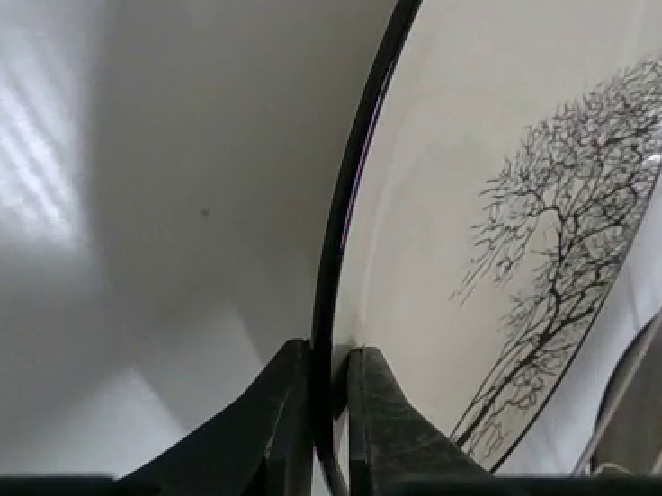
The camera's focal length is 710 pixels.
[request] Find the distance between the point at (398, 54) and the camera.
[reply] 5 in
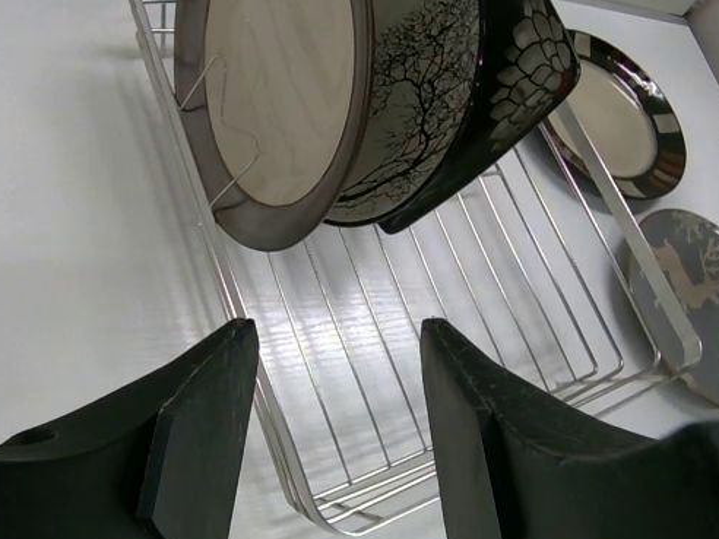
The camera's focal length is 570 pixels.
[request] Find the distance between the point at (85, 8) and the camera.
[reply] 18 in
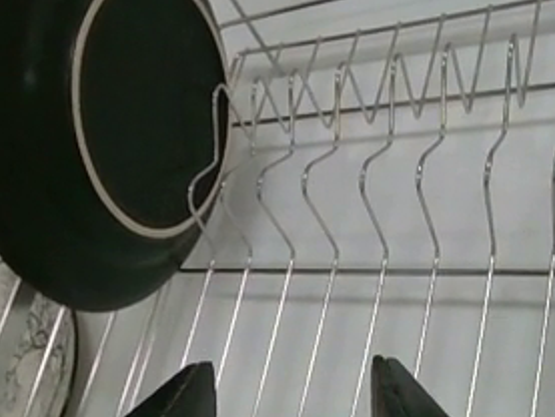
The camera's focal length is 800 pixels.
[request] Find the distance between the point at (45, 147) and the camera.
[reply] 14 in
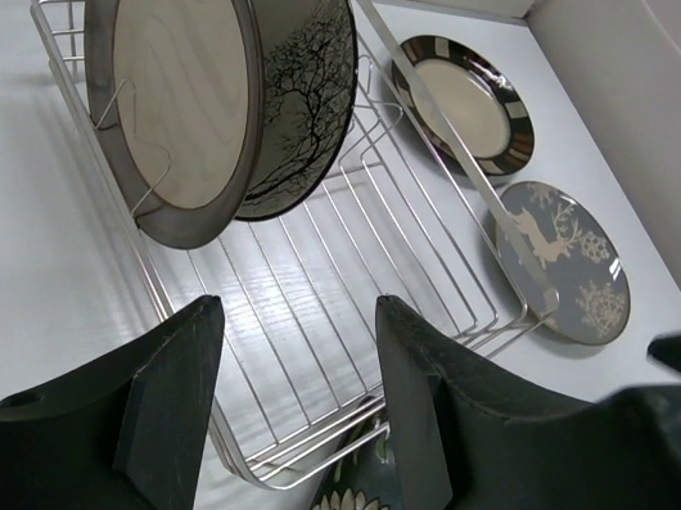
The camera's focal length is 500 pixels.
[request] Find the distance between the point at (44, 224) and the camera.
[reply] 15 in
